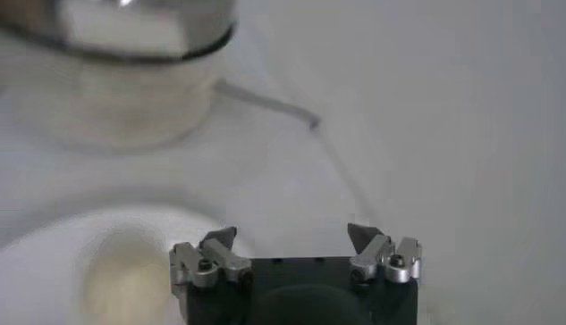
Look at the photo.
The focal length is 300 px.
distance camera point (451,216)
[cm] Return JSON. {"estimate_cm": 40.3}
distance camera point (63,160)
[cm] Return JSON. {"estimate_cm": 34.8}
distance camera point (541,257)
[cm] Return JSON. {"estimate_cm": 33.6}
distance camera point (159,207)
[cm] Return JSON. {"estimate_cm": 35.5}
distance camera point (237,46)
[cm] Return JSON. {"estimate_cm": 64.0}
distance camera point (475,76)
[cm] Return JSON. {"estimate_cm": 35.2}
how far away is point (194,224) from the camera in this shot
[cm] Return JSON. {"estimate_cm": 34.5}
